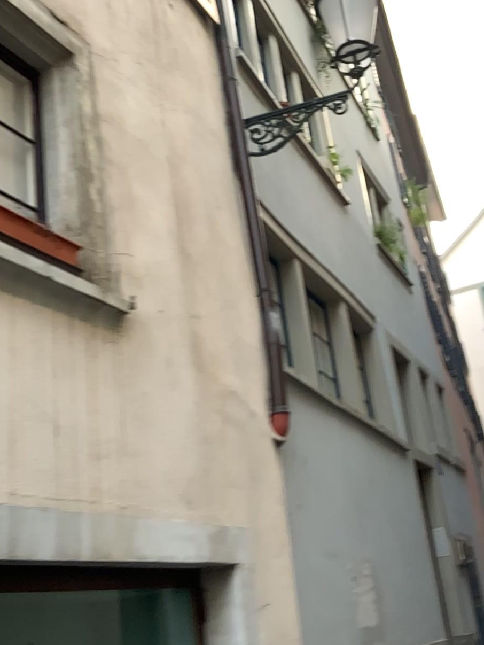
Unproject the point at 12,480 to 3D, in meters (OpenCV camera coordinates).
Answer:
(-0.81, 0.56, 3.08)

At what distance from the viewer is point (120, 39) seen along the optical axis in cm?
485

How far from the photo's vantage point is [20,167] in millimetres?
3989

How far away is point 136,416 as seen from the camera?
387 centimetres

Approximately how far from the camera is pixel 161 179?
15.5ft

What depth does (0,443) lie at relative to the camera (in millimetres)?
3060

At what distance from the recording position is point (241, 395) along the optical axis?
4.88m

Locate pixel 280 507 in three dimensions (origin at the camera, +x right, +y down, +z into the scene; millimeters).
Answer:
(219, 1046, 4935)

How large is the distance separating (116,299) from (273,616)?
1.82 metres

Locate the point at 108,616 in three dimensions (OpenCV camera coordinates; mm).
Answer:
(-662, 1454, 4363)

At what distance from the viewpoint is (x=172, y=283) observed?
4487 millimetres

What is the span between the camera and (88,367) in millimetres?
3633

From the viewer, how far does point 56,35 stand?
13.6 feet
